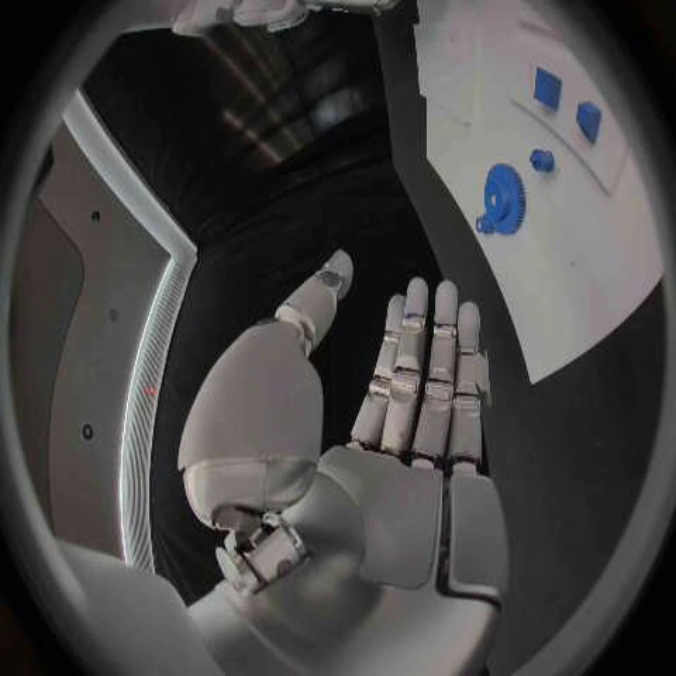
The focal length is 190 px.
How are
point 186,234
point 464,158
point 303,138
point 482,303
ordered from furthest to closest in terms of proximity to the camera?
point 186,234
point 303,138
point 482,303
point 464,158

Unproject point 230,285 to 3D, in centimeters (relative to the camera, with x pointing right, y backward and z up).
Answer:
(-66.8, -101.9, 24.9)

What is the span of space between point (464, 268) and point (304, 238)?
2.640 ft

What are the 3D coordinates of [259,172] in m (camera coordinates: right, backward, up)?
(-0.549, -1.037, 0.888)

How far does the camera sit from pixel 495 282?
0.663 feet

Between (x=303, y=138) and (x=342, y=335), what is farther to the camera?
(x=303, y=138)

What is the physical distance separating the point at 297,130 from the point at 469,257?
3.681 feet

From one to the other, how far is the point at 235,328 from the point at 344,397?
642mm

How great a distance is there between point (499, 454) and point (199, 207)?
1.945 metres

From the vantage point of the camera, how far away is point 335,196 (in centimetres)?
95.4

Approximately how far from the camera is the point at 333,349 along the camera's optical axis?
66.7 centimetres

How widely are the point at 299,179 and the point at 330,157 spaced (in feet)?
0.761

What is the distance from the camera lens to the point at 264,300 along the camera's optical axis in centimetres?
87.1

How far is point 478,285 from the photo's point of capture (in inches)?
10.04

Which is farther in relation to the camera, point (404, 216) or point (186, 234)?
point (186, 234)

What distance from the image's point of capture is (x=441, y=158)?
25.3cm

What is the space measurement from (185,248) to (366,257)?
159.6 cm

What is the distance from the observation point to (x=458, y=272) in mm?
328

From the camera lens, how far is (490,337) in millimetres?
240

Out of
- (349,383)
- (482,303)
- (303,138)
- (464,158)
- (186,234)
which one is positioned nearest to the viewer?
(464,158)

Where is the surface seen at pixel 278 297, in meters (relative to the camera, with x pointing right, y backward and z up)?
(-0.292, -0.847, 0.144)

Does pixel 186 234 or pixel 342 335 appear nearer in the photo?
pixel 342 335

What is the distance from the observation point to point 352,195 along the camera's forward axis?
915mm
